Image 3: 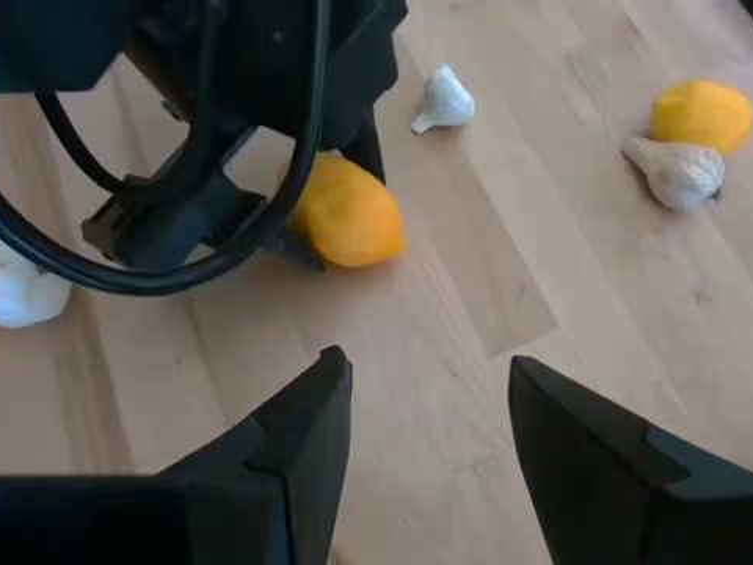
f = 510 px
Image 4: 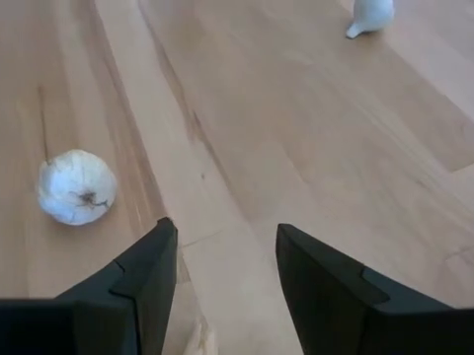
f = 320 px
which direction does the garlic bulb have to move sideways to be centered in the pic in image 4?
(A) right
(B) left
(A) right
